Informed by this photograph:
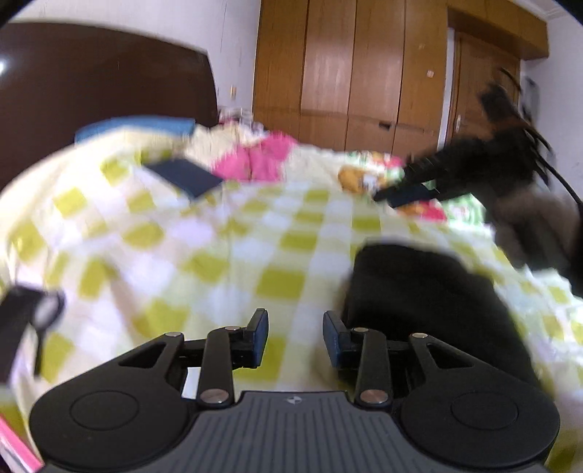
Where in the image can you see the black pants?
(418, 291)

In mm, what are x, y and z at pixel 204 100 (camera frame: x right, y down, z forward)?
(-450, -757, 1156)

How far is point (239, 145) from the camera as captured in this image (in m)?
0.90

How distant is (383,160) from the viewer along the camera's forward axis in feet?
3.56

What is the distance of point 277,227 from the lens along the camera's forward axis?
18.06 inches

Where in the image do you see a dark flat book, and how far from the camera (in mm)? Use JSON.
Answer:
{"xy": [186, 177], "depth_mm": 586}

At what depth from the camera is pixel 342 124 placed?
2.07 meters

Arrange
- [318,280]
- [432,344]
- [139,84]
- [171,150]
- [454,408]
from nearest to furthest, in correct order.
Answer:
[454,408] → [432,344] → [318,280] → [171,150] → [139,84]

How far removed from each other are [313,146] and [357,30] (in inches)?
44.96

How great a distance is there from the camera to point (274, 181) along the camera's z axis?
0.71 metres

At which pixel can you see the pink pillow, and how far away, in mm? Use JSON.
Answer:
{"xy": [262, 160], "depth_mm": 809}

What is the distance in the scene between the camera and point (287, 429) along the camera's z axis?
0.05m

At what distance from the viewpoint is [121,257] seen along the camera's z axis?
0.977ft

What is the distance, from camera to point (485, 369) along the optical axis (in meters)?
0.06

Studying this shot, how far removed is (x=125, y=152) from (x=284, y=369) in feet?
1.70

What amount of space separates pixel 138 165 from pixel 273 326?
0.45 metres

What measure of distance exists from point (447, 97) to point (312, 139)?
5.173ft

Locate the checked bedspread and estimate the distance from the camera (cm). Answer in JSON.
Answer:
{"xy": [204, 254], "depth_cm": 35.8}

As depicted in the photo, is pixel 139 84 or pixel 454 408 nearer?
pixel 454 408

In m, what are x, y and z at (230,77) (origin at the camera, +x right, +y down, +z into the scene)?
(-0.451, -1.239, 1.599)

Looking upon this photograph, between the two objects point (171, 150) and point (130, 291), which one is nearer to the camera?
point (130, 291)
